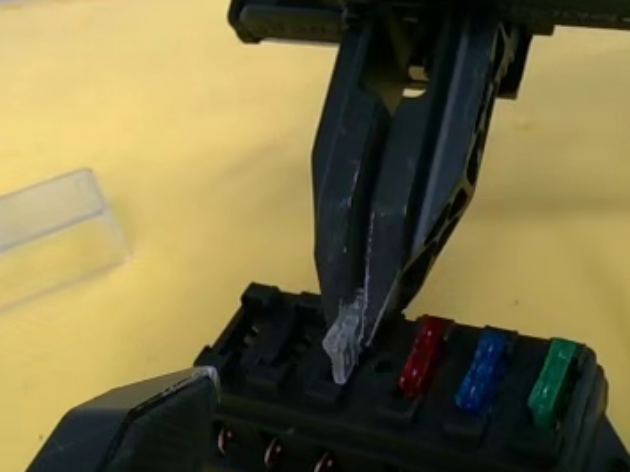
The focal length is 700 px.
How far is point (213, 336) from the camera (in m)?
0.207
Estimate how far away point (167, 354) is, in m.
0.205
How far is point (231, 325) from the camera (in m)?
0.164
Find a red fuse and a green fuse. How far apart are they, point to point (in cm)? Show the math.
Red fuse: pixel (419, 368), depth ≈ 14.6 cm
Green fuse: pixel (545, 394), depth ≈ 13.6 cm
Offset across the image ≈ 2.5 cm
Depth offset = 14.6 - 13.6 = 1.0 cm
Total distance = √(offset across the image² + depth offset²) = √(2.5² + 1.0²) = 2.7 cm
